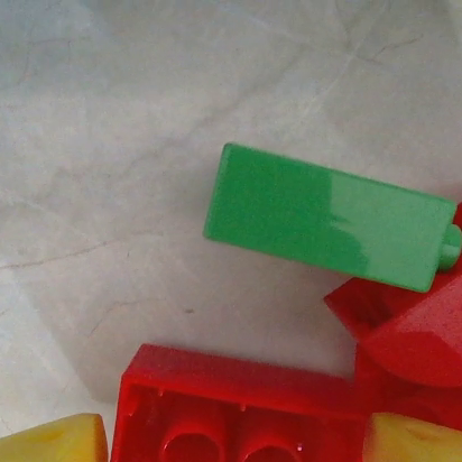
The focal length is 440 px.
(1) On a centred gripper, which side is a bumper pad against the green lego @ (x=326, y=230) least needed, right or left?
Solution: left
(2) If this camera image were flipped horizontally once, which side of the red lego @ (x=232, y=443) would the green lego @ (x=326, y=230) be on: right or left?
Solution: left
